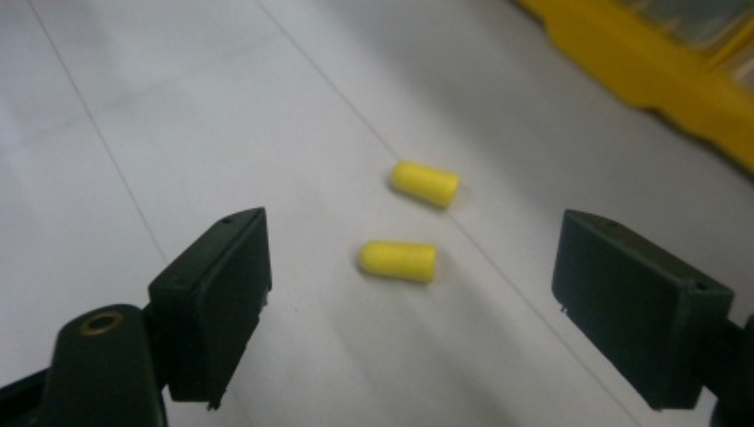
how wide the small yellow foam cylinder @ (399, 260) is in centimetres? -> That'd be about 1.1 cm.
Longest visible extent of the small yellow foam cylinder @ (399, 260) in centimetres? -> That's around 2.4 cm.
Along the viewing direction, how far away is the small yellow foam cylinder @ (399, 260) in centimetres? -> About 12.6 cm from the camera.
